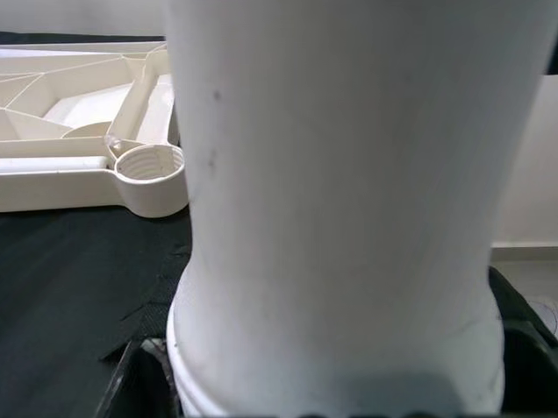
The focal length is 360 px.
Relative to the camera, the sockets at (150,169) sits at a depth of 29 cm.
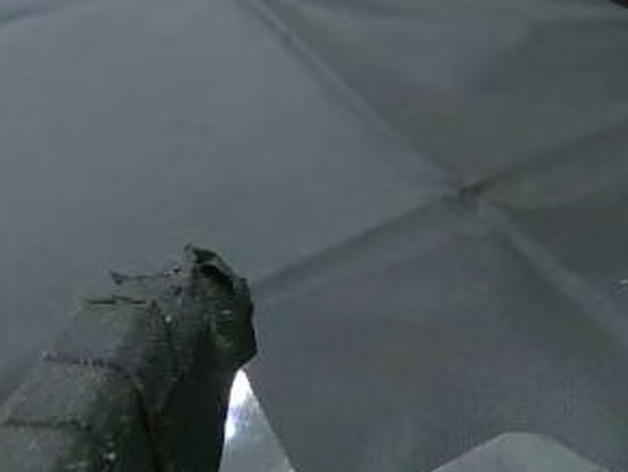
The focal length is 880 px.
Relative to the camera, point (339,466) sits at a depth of 18 cm.
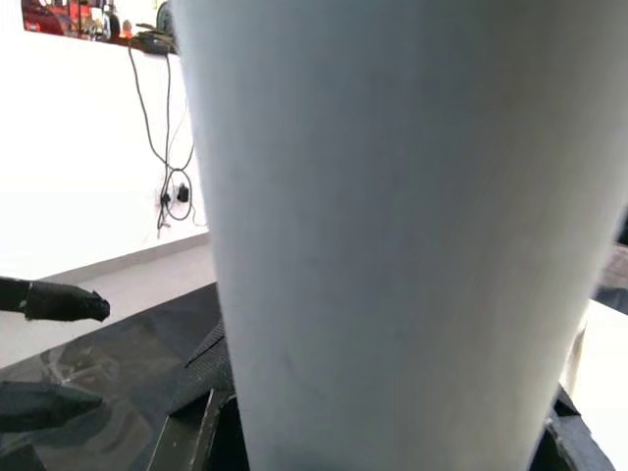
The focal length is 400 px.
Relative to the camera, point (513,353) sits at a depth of 5 cm.
